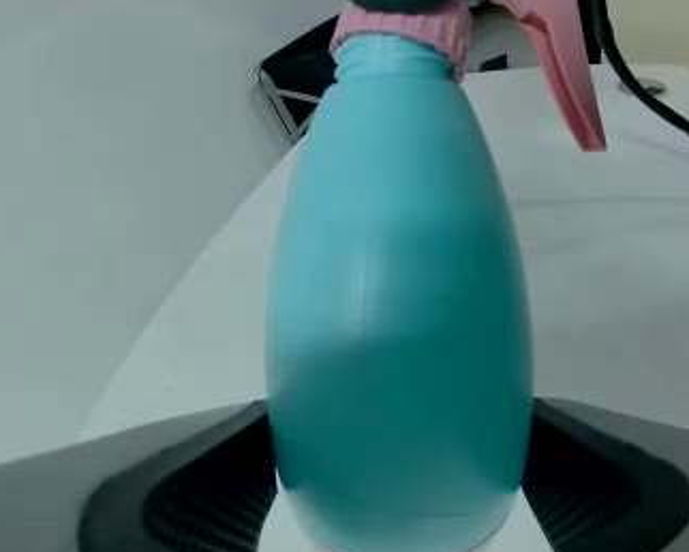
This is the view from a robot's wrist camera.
So how far is the surface at column 563, row 170 from the surface at column 347, row 195? Tell me briefly. Answer: Just about 291 millimeters.
So how far is the surface at column 516, row 292 from the surface at column 640, row 221? Tell me briefly. Answer: Just about 236 millimeters.
So how far is the surface at column 578, row 182 from the surface at column 208, row 5? Tell me briefly. Answer: Just about 1323 millimeters.
What distance separates the surface at column 516, row 292 from the camera? Tell me briefly. Answer: Somewhere near 58 millimeters.
